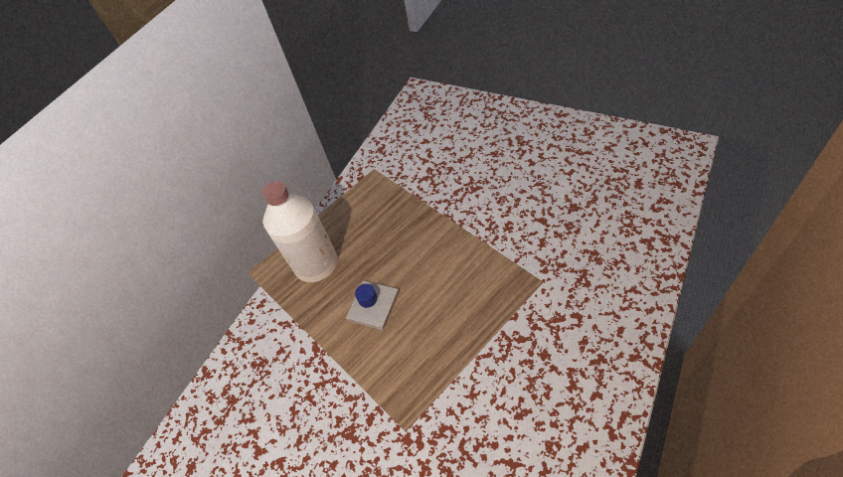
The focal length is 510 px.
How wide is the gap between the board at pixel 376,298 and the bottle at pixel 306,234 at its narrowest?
2.2 inches
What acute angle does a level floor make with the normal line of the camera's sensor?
53°
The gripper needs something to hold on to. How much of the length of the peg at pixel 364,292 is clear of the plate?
0.7 inches
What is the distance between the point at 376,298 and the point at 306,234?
5.1 inches
